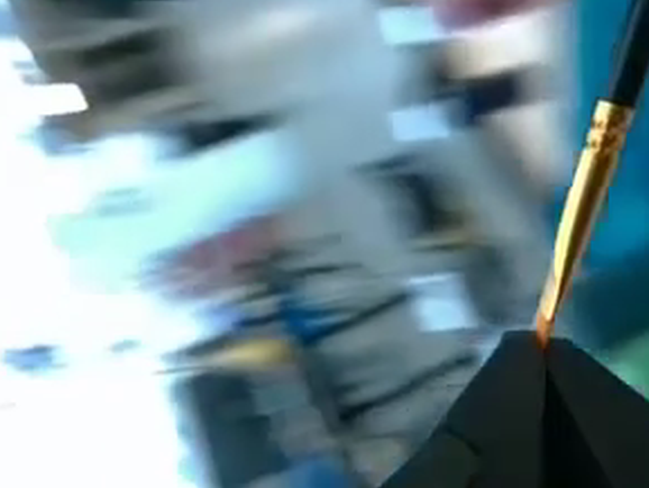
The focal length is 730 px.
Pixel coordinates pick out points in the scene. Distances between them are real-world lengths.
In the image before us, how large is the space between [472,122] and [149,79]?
3682 millimetres

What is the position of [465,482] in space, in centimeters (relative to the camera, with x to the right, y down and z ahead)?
(1.2, 2.1, 6.3)

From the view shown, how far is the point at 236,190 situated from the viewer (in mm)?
4155

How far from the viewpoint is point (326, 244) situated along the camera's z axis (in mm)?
4022

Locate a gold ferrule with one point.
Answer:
(589,187)

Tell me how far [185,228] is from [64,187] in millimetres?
602

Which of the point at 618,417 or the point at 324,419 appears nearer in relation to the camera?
the point at 618,417

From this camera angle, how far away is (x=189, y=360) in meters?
3.752

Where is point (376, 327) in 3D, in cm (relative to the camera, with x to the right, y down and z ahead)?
(27.8, 42.9, 378.4)

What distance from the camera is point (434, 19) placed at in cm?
48.7

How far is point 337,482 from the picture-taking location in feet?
11.212

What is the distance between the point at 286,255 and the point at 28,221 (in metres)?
1.218

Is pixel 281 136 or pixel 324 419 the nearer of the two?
pixel 324 419

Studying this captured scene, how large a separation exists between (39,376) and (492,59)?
3504 mm

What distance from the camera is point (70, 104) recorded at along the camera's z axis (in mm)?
3681

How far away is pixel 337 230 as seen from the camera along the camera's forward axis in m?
4.070

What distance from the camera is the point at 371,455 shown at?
347.1cm

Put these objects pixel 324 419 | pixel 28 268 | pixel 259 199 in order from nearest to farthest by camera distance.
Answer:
pixel 324 419, pixel 28 268, pixel 259 199
